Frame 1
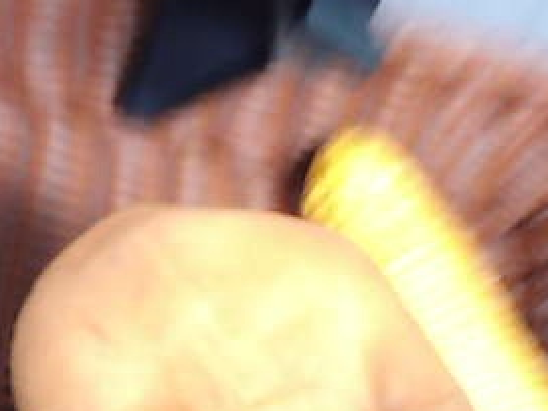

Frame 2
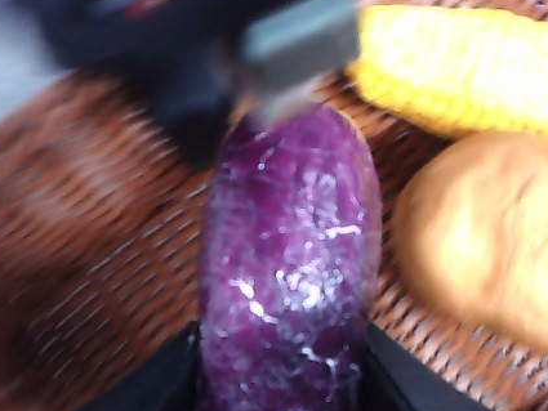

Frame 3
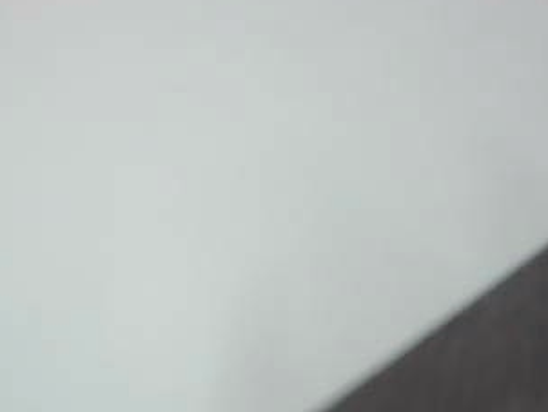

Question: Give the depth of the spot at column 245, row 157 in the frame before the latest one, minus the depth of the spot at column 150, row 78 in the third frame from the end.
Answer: -6.9in

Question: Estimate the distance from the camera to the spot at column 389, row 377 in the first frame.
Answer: about 4.4in

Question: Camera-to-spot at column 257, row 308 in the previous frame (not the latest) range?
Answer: about 3.7in

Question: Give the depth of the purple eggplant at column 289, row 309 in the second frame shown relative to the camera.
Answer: about 3.7in

